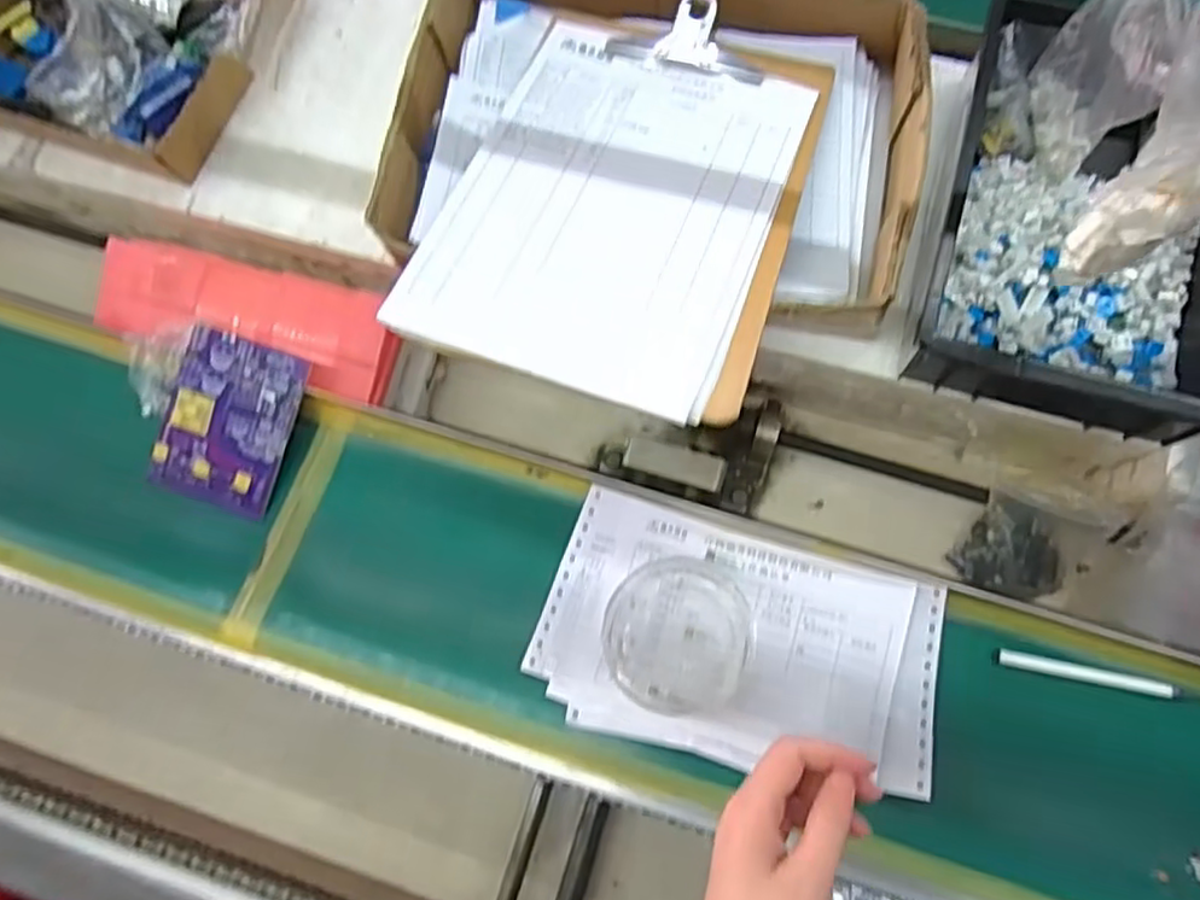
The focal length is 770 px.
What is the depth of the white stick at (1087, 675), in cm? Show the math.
Edge pixels: (996, 656), (1177, 693)
Physical span ≈ 12.5 cm
Span in pixels = √((1177 − 996)² + (693 − 656)²) = 185 px
Distance = focal length × physical span ÷ span in pixels = 770 × 12.5 ÷ 185 = 52.0 cm
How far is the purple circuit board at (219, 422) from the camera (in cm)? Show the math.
Edge pixels: (254, 342), (202, 498)
Physical span ≈ 12.4 cm
Span in pixels = √((254 − 202)² + (498 − 342)²) = 164 px
Distance = focal length × physical span ÷ span in pixels = 770 × 12.4 ÷ 164 = 58.2 cm
